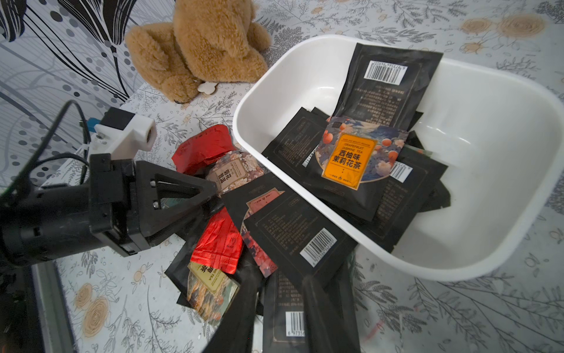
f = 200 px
Which way should the gripper move sideways to back away from the orange-labelled packet seen at (347, 162), right or left, from the camera's view? left
From the camera's viewpoint, should the brown plush toy be moved left or right to close the sideways gap to the black sachet seen at (288, 324)? right
If the camera faces along -z, as in OpenGL, which would have the smaller z coordinate, the brown plush toy or the orange-labelled packet seen at (347, 162)? the brown plush toy
Would you need to add to the storage box seen at (503, 189)'s x-coordinate to reach the centre's x? no
If depth is the z coordinate along the optical axis, pointing away from the lens, is the depth of the black sachet seen at (288, 324) lower than that of the brown plush toy? yes
Printing this photo line by line beginning at the top, would the orange-labelled packet seen at (347, 162) start printing earlier than the black sachet seen at (288, 324)? yes
